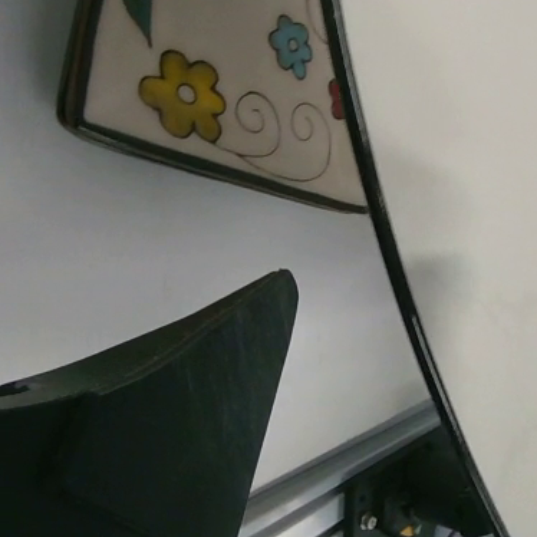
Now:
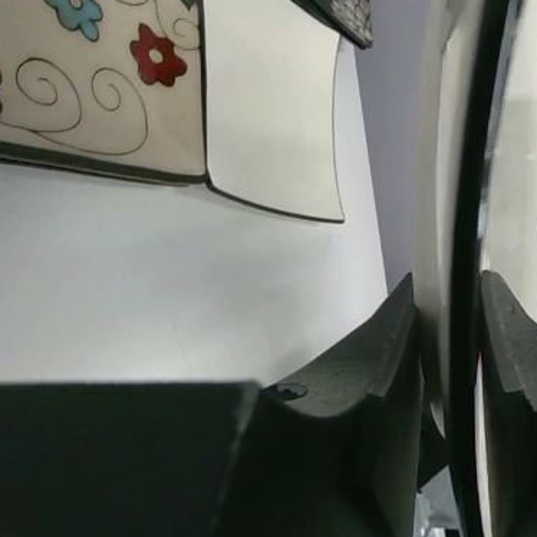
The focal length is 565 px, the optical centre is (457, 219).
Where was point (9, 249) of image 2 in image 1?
[202, 250]
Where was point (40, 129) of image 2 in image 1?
[245, 154]
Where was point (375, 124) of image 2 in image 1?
hidden
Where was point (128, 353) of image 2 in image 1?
hidden
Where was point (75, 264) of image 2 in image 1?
[249, 271]
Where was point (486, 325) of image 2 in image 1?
on the gripper
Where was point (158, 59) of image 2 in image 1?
hidden
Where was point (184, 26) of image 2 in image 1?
hidden
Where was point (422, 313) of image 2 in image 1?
on the gripper
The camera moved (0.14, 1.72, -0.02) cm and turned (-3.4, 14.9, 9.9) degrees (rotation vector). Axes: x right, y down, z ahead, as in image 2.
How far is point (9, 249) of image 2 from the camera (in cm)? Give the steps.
Same point in image 1: (202, 250)
Lens distortion: too large to triangulate
Estimated depth ~ 27.4 cm
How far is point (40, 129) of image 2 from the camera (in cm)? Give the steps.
Same point in image 1: (245, 154)
Lens distortion: too large to triangulate
Estimated depth ~ 26.8 cm
